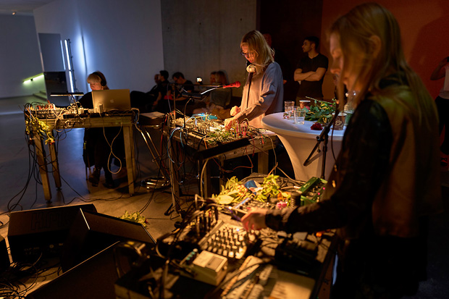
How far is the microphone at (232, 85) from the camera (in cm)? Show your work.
Opposite edges: (222, 88), (240, 82)
Physical size parallel to the image plane ≈ 13.9 cm
Apparent size = √((240 - 222)² + (88 - 82)²) = 19 px
Focal length ≈ 320 px
Depth = focal length · physical size / apparent size = 320 · 13.9 / 19 = 234.1 cm
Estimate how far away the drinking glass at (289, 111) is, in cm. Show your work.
Opposite edges: (289, 100), (288, 119)
Physical size parallel to the image plane ≈ 15.8 cm
Apparent size = √((289 - 288)² + (119 - 100)²) = 19 px
Depth = focal length · physical size / apparent size = 320 · 15.8 / 19 = 266.1 cm
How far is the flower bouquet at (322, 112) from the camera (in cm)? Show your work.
Opposite edges: (306, 112), (334, 112)
Physical size parallel to the image plane ≈ 23.2 cm
Apparent size = 334 - 306 = 28 px
Depth = focal length · physical size / apparent size = 320 · 23.2 / 28 = 265.1 cm
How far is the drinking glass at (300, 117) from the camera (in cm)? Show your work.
Opposite edges: (299, 108), (299, 124)
Physical size parallel to the image plane ≈ 13.0 cm
Apparent size = 124 - 108 = 16 px
Depth = focal length · physical size / apparent size = 320 · 13.0 / 16 = 260.0 cm
